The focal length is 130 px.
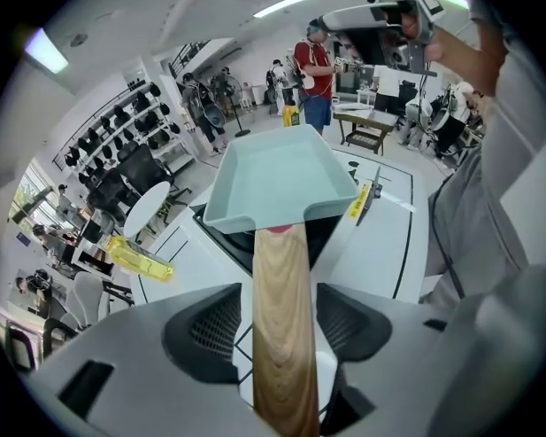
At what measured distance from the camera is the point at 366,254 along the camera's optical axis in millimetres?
206

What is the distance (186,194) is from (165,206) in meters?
0.382

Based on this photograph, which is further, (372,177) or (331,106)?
(331,106)

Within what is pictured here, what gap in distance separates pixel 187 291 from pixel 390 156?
258.9 centimetres

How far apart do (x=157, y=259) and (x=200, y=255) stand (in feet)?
0.314

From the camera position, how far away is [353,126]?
1.401 meters

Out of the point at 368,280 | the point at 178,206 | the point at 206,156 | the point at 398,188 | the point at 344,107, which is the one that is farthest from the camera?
the point at 206,156

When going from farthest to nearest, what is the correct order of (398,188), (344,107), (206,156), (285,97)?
(206,156)
(344,107)
(285,97)
(398,188)

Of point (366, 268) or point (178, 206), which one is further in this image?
point (178, 206)

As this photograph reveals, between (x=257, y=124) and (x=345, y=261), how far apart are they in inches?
162.58

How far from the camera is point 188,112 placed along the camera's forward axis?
318.0 cm

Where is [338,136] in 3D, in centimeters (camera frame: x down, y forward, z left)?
(-148.4, 202.2, -115.8)

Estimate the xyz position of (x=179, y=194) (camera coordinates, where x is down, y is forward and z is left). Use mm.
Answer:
(-372, 1834, 1455)

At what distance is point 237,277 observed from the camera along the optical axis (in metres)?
0.227

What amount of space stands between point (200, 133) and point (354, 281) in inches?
134.88

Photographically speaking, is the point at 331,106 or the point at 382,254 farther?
the point at 331,106

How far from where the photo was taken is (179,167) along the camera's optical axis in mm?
2411

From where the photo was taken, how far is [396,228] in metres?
0.218

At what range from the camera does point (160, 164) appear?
1.569m

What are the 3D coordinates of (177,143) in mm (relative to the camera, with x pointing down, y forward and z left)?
(-1493, 2148, 1905)

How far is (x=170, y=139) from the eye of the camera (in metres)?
2.098

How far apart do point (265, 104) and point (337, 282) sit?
5.253 meters

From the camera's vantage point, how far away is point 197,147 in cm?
291.9
